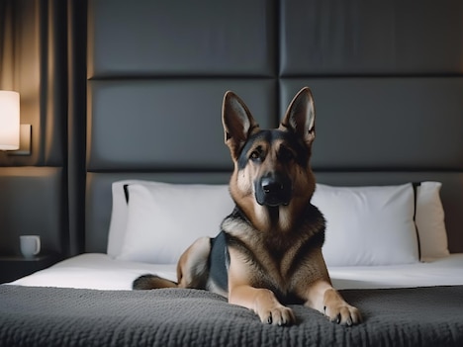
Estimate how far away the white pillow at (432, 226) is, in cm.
306.1
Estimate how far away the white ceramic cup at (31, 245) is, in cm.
311.5
